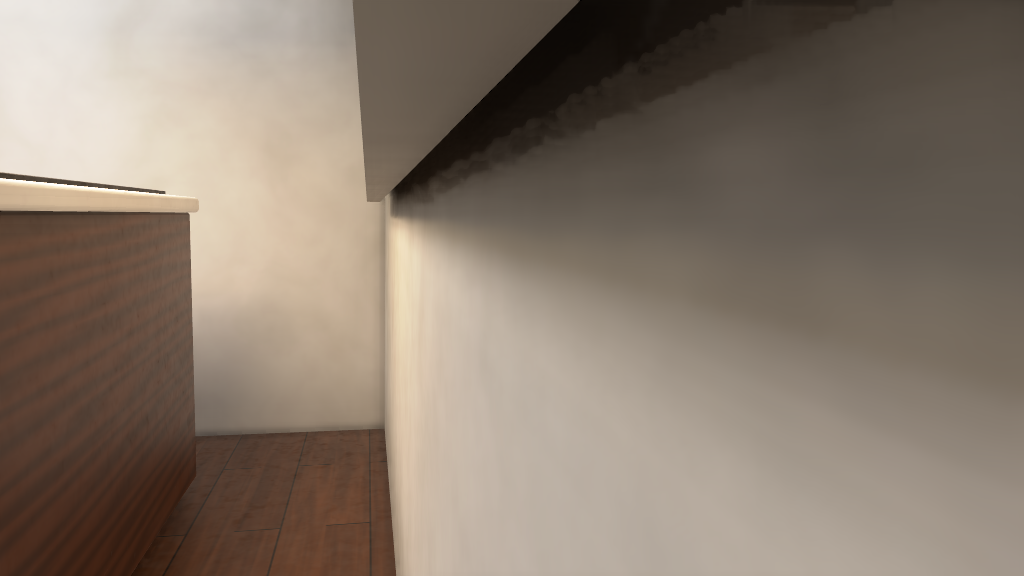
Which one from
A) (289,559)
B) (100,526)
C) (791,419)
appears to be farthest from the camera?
(289,559)

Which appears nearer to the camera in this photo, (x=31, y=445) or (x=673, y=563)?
(x=673, y=563)

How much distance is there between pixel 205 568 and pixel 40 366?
789 mm

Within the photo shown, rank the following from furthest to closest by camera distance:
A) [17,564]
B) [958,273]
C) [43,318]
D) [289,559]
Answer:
[289,559] > [43,318] > [17,564] > [958,273]

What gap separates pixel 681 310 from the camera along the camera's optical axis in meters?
0.150

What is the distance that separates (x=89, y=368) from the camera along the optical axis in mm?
1293

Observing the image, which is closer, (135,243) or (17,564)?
(17,564)

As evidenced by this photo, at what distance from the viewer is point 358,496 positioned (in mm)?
2105

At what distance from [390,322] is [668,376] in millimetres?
1961

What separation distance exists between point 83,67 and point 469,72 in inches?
109.83

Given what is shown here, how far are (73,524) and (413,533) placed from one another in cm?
66.4

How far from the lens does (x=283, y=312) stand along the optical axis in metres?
2.651

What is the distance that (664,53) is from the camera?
15.9 cm

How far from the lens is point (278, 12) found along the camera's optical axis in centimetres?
253.6

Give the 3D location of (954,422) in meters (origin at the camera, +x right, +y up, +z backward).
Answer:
(0.052, -0.016, -0.080)

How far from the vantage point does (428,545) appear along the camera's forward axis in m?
0.776

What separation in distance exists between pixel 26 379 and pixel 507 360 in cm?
103.8

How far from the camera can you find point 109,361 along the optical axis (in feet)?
4.571

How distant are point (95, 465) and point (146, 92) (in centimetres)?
163.9

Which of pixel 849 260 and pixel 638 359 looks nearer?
pixel 849 260

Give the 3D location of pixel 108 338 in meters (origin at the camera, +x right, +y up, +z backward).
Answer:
(-0.815, -0.102, -1.388)

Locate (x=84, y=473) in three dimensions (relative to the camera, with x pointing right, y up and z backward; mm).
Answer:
(-791, -343, -1270)

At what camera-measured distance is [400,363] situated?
1.440 metres
